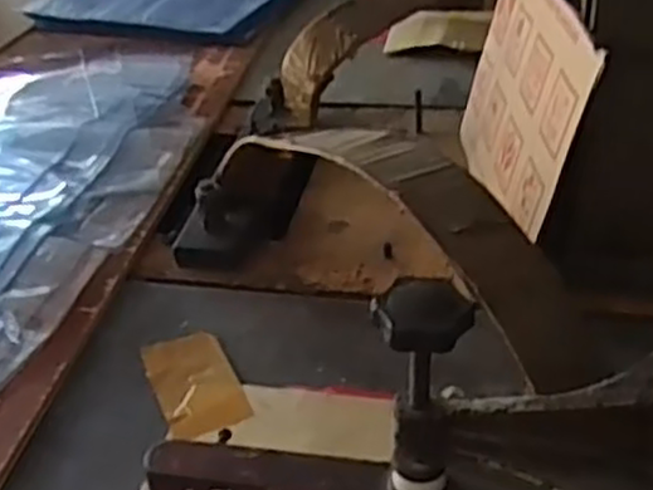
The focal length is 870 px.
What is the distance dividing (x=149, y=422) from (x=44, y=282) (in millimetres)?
155

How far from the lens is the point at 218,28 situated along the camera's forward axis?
0.950 m

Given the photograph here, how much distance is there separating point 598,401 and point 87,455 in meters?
0.290

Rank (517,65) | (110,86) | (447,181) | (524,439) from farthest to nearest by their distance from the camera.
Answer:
(110,86) → (517,65) → (447,181) → (524,439)

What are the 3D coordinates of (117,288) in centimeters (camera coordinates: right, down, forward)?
(-14.8, 3.1, 60.9)

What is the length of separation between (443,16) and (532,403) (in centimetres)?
68.9

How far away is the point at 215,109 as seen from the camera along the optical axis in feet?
2.772

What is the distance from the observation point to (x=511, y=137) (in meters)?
0.622

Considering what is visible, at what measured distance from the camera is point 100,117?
0.781 metres

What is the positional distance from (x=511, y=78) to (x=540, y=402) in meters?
0.362

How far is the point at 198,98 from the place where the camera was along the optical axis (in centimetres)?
84.9

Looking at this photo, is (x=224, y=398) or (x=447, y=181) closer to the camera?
(x=447, y=181)

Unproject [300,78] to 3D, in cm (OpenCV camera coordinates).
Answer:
(-2.3, -13.9, 72.9)

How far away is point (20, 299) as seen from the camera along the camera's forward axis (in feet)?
1.902

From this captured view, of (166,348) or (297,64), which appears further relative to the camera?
(297,64)

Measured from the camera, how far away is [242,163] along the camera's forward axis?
2.168ft

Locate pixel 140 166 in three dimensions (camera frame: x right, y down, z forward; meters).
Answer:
(-0.159, -0.067, 0.737)

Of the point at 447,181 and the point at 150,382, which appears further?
the point at 150,382

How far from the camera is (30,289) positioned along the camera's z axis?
588 millimetres

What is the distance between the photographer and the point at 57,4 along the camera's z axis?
3.480 ft

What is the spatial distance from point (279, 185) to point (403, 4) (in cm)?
19.4

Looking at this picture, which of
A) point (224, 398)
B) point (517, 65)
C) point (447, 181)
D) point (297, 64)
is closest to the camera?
point (447, 181)
